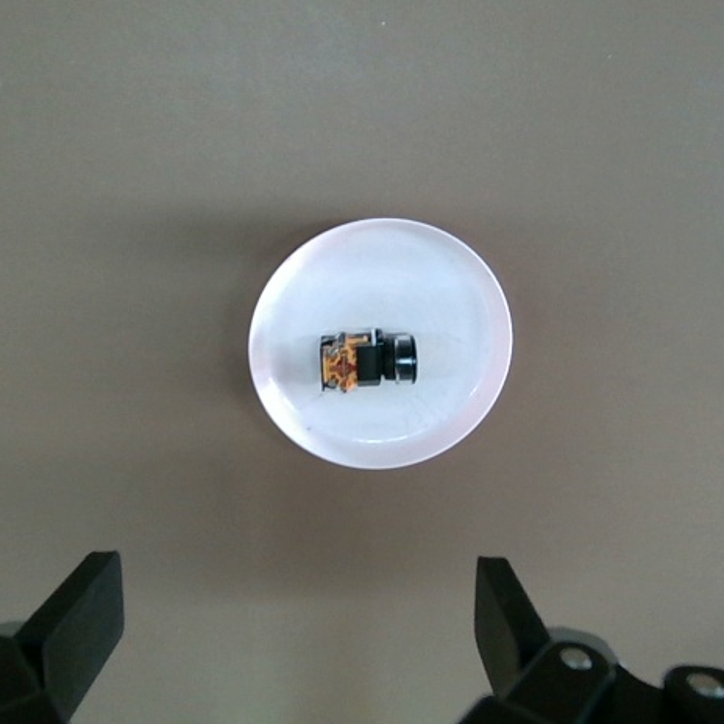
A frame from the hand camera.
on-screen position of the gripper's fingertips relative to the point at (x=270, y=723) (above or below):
Above
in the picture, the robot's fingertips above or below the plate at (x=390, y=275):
Below
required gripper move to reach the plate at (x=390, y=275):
Right by 4.6 cm, up by 8.3 cm and forward by 26.8 cm
